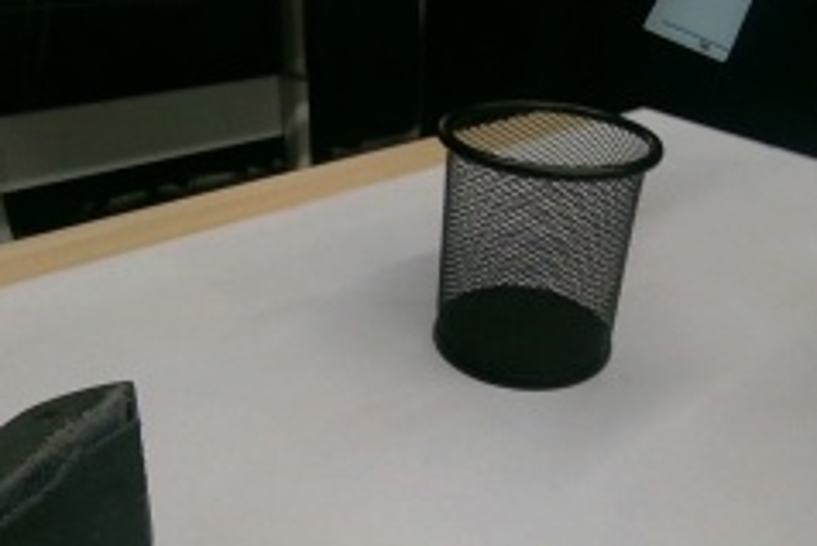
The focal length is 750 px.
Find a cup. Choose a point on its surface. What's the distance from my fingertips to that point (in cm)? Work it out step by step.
Where the fingertips would meet: pixel (506, 409), depth: about 11.4 cm
Cup: pixel (544, 242), depth: about 28.5 cm
Forward = object depth - fingertip depth = 28.5 - 11.4 = 17.1 cm
Right of the fingertips: about 2.9 cm
Down from the fingertips: about -5.3 cm
Distance = sqrt(forward^2 + right^2 + down^2) = sqrt(17.1^2 + 2.9^2 + (-5.3)^2) = 18.1 cm
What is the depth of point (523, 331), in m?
0.309
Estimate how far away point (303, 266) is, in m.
0.403
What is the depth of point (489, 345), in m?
0.318
